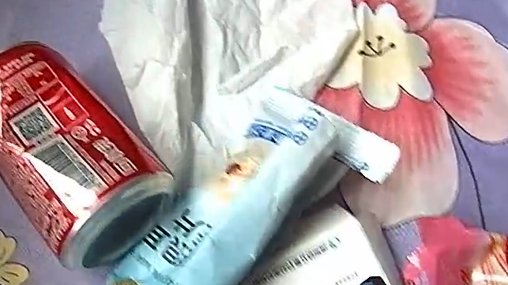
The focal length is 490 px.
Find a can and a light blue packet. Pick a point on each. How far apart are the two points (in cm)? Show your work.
Can: pixel (84, 178), depth ≈ 17.2 cm
Light blue packet: pixel (216, 232), depth ≈ 16.1 cm
Gap in the image plane ≈ 5.0 cm
Depth gap = 17.2 - 16.1 = 1.1 cm
Total distance = sqrt(gap in the image plane^2 + depth gap^2) = sqrt(5.0^2 + 1.1^2) = 5.1 cm
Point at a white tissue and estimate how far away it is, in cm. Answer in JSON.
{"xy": [202, 50], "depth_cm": 23.9}
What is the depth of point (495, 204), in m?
0.198
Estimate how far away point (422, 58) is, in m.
0.227
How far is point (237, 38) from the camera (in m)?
0.240
